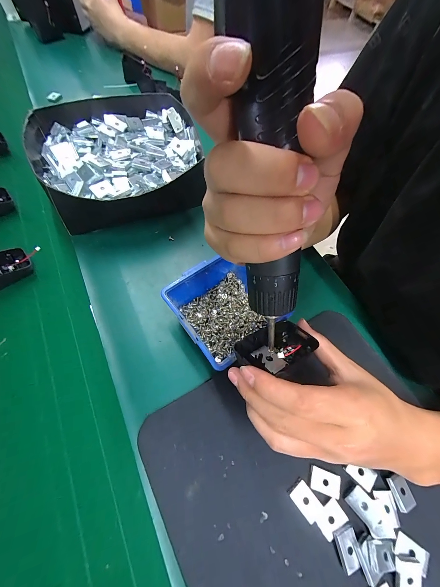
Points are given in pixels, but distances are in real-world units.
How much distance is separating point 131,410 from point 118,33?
3.095 feet

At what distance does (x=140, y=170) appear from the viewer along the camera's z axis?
34.0 centimetres

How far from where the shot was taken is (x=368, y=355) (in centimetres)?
29.8

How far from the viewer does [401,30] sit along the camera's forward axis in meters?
0.179

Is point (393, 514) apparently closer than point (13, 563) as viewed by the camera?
Yes

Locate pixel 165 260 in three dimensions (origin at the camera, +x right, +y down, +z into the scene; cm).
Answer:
(-8.5, -5.1, 34.5)

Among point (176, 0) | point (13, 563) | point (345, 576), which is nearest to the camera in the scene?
point (345, 576)

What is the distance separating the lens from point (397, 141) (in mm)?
197

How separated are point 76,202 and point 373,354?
43.5 centimetres

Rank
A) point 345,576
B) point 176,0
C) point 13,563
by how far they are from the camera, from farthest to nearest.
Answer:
point 176,0, point 13,563, point 345,576

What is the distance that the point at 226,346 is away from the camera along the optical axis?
0.893 feet

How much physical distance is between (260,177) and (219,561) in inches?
12.15

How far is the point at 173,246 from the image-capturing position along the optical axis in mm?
358

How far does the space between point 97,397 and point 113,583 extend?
0.162 meters

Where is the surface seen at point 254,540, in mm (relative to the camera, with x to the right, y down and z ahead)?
(32, 230, 209)

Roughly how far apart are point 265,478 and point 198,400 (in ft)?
0.333

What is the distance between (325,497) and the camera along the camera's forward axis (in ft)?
0.728

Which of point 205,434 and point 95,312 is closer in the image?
point 205,434

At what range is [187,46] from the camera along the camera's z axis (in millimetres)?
570

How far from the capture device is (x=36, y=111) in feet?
1.128

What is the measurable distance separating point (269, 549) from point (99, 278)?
35.5cm

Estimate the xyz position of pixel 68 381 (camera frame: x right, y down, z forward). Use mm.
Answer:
(-194, 113, 287)

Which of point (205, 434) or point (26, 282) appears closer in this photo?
point (205, 434)
